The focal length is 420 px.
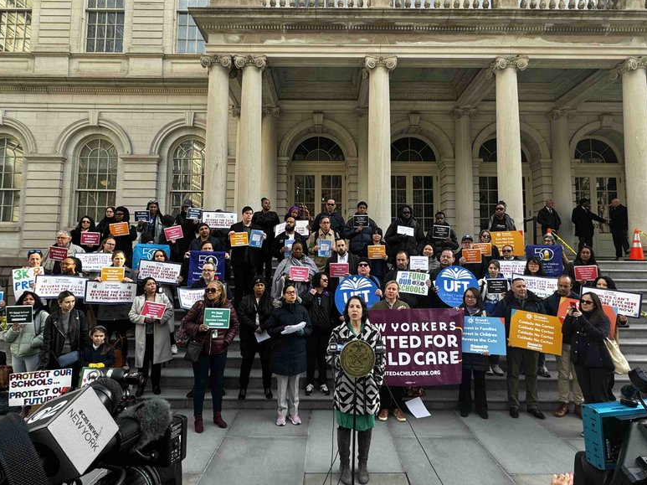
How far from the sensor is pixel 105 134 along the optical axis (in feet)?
54.6

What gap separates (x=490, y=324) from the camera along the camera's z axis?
6.40 meters

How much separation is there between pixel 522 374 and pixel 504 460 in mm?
2417

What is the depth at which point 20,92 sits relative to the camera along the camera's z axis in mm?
16508

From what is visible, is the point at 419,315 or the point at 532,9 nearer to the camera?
the point at 419,315

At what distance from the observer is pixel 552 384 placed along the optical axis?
23.1ft

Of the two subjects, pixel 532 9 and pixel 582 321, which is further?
pixel 532 9

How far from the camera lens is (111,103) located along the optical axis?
54.2 feet

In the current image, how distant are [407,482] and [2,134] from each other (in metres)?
19.3

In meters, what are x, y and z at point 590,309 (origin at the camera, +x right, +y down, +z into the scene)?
(3.75, 0.93, 5.92)

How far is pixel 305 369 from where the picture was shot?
632 centimetres

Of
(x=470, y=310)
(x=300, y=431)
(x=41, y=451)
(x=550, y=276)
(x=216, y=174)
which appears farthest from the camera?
(x=216, y=174)

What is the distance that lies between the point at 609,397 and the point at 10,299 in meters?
18.0

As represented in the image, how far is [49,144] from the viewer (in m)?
16.4

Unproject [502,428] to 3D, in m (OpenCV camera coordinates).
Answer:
(2.48, 2.56, 5.90)

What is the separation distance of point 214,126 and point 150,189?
5658 mm

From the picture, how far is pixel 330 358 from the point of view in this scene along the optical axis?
4914mm

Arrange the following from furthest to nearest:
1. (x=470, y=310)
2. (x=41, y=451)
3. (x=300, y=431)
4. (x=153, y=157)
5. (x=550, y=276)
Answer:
1. (x=153, y=157)
2. (x=550, y=276)
3. (x=470, y=310)
4. (x=300, y=431)
5. (x=41, y=451)

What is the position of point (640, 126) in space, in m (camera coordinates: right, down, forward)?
(9.09, -3.32, 11.95)

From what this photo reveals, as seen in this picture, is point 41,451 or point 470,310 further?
point 470,310

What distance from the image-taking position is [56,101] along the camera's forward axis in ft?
54.1

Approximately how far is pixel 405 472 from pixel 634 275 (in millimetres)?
8933

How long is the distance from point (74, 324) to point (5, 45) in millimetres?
16783
